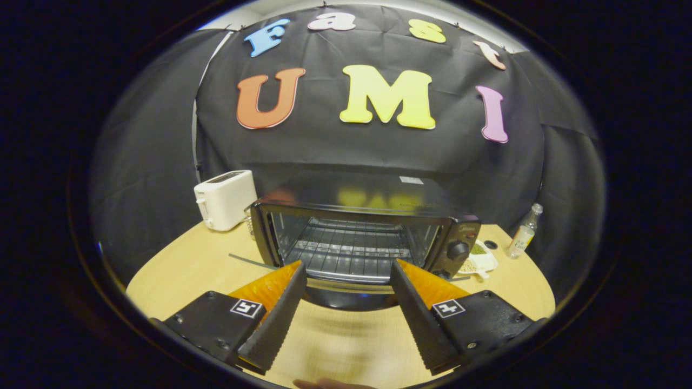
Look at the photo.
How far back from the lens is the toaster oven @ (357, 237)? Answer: roughly 39.8 centimeters
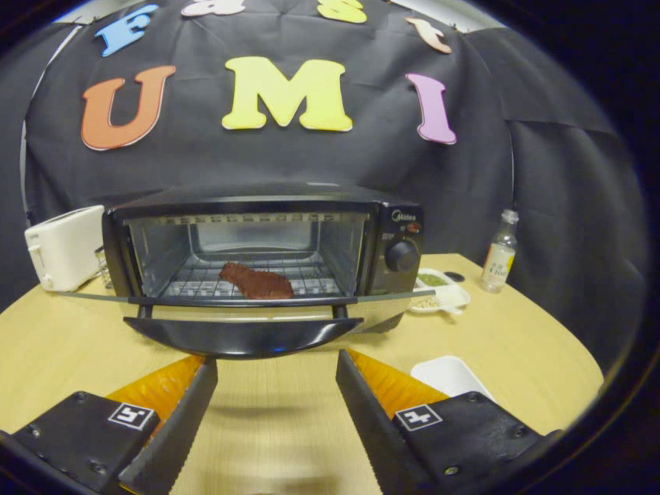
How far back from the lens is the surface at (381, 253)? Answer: roughly 25.2 centimeters
